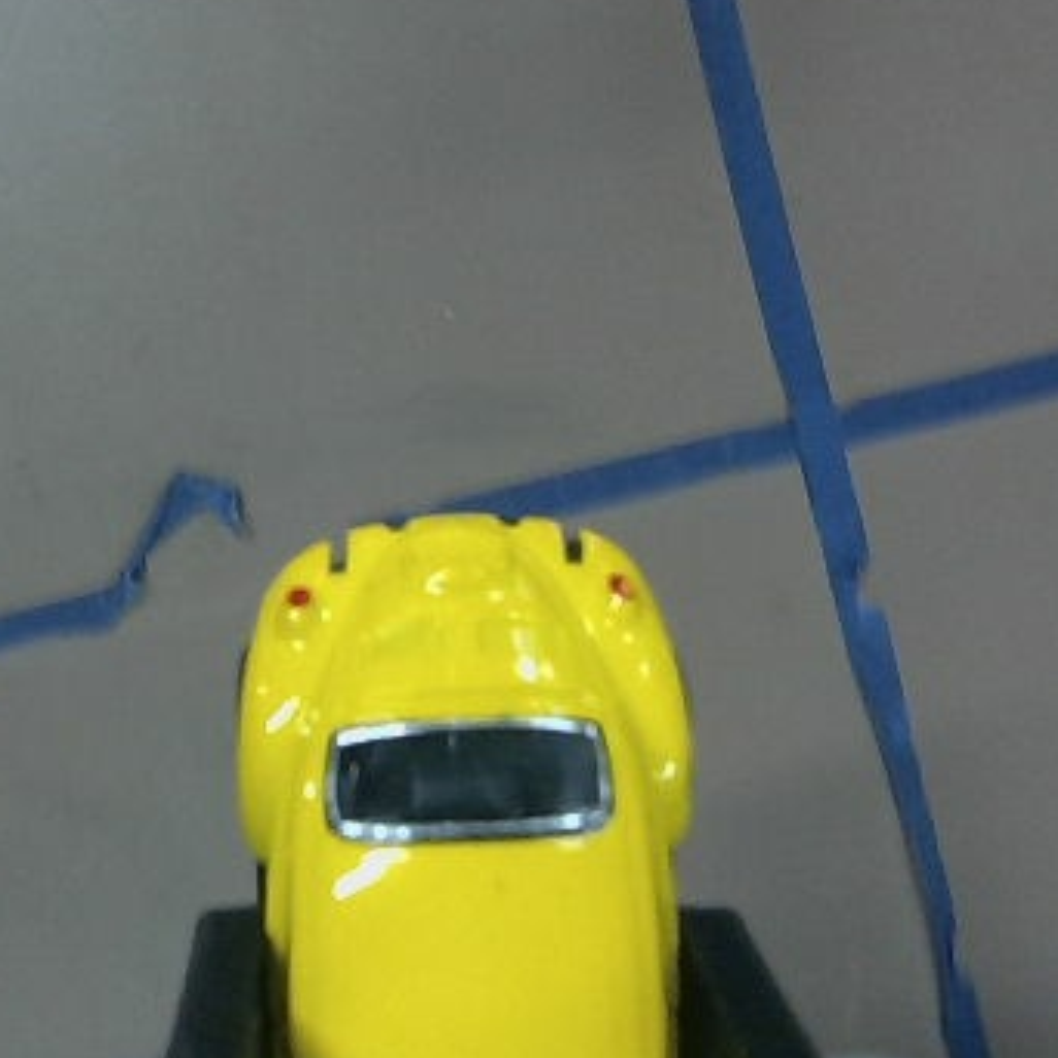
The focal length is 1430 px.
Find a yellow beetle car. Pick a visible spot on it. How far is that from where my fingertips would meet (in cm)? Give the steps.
Where the fingertips would meet: at (471, 1000), depth ≈ 16.0 cm
Yellow beetle car: at (462, 691), depth ≈ 14.7 cm
Ahead = object depth - fingertip depth = 14.7 - 16.0 = -1.3 cm
Right of the fingertips ≈ -0.2 cm
Down from the fingertips ≈ -3.7 cm
Total distance = √(ahead² + right² + down²) = √((-1.3)² + (-0.2)² + (-3.7)²) = 3.9 cm
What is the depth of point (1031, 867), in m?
0.313
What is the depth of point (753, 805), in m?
0.314
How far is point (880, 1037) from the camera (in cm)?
31.8
